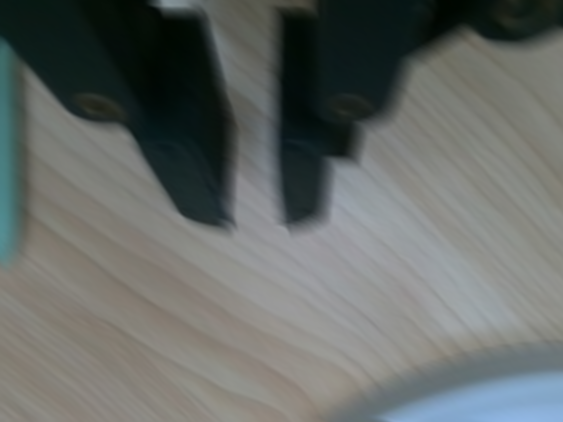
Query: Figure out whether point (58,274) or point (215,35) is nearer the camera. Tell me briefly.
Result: Point (215,35) is closest.
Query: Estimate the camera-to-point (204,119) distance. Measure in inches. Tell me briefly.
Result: About 3.1 inches.
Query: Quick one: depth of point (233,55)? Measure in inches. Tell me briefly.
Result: Maybe 4.7 inches.
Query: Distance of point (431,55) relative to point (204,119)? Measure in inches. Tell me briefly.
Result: Somewhere around 2.5 inches.
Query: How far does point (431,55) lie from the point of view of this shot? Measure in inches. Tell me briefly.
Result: Roughly 4.6 inches from the viewpoint.
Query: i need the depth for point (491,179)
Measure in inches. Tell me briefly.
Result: Roughly 4.9 inches from the viewpoint.
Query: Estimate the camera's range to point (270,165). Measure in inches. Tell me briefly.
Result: 5.0 inches.
